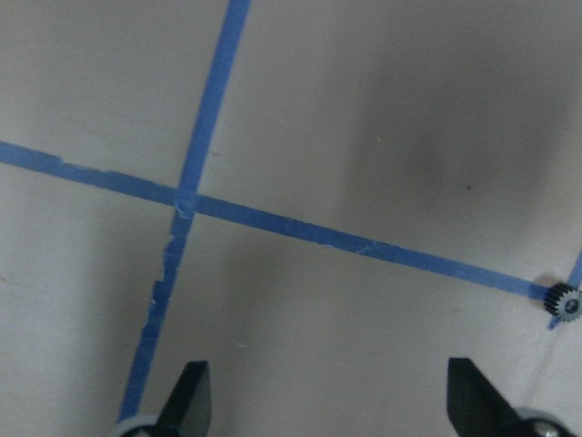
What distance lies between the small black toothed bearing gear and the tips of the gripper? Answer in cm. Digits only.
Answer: 18.9
